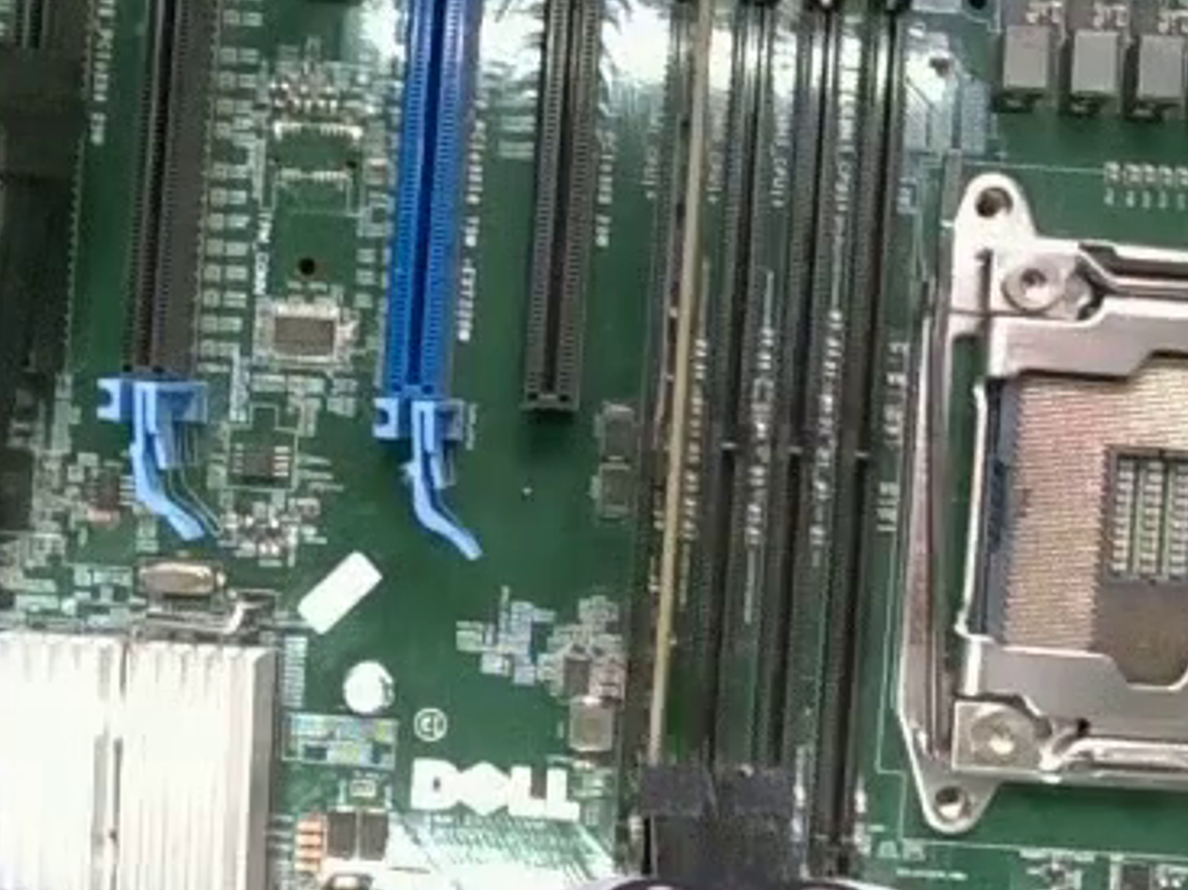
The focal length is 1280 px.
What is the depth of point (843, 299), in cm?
20.1
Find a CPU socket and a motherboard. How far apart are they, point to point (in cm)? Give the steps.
CPU socket: at (1150, 428), depth ≈ 19.9 cm
Motherboard: at (736, 254), depth ≈ 20.0 cm
Offset in the image plane ≈ 7.0 cm
Depth offset = 20.0 − 19.9 = 0.1 cm
Total distance = √(offset in the image plane² + depth offset²) = √(7.0² + 0.1²) = 7.0 cm
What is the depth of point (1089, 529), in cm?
19.9
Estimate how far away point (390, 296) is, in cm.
19.4
